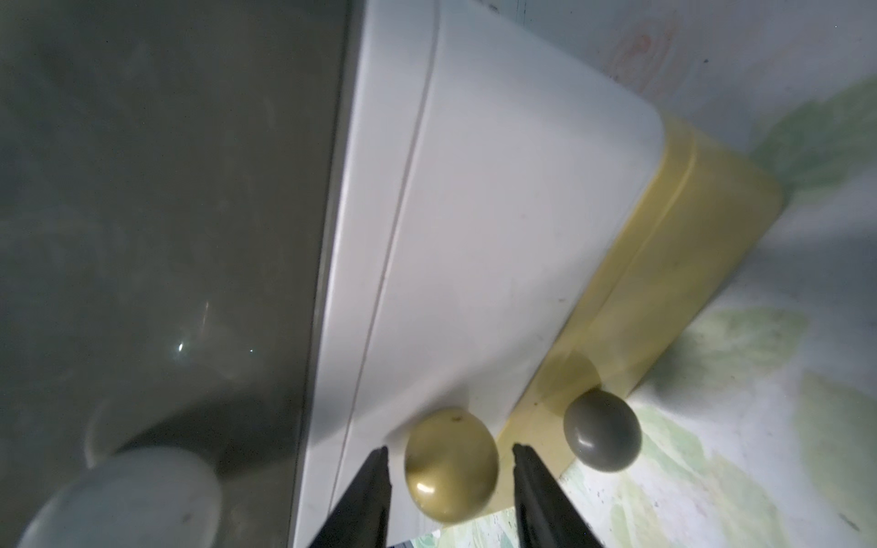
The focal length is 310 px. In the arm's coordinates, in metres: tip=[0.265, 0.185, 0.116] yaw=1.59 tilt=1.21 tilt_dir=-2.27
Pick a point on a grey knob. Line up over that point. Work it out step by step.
Grey knob: pixel (601, 425)
Where the gripper would land: (579, 437)
Offset right in the image: about 0.007 m
Offset up in the image: about 0.005 m
Image right, in the arm's axes = (cos(yaw), sin(yaw)) = (cos(1.59), sin(1.59)) = (-0.019, 1.000)
Image up, in the arm's axes = (-sin(yaw), cos(yaw)) = (-1.000, -0.019)
Move = offset right * image right + offset up * image up = 0.007 * (-0.019, 1.000) + 0.005 * (-1.000, -0.019) = (-0.005, 0.007) m
Goal = tip + move = (0.265, 0.185) + (-0.005, 0.007) = (0.260, 0.192) m
Distance to move = sqrt((-0.005)^2 + 0.007^2) = 0.009 m
Lined up to begin with (within 0.02 m)? 0.009 < 0.02, so yes
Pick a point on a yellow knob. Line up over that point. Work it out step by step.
Yellow knob: pixel (452, 457)
Where the gripper would land: (579, 437)
Offset right in the image: about 0.013 m (measured in the arm's xy plane; from this camera angle, the point appears left of the landing spot)
Offset up in the image: about 0.004 m
Image right, in the arm's axes = (cos(yaw), sin(yaw)) = (cos(1.59), sin(1.59)) = (-0.019, 1.000)
Image up, in the arm's axes = (-sin(yaw), cos(yaw)) = (-1.000, -0.019)
Move = offset right * image right + offset up * image up = 0.013 * (-0.019, 1.000) + 0.004 * (-1.000, -0.019) = (-0.004, 0.013) m
Goal = tip + move = (0.265, 0.185) + (-0.004, 0.013) = (0.261, 0.198) m
Distance to move = sqrt((-0.004)^2 + 0.013^2) = 0.014 m
Lined up to begin with (within 0.02 m)? 0.014 < 0.02, so yes
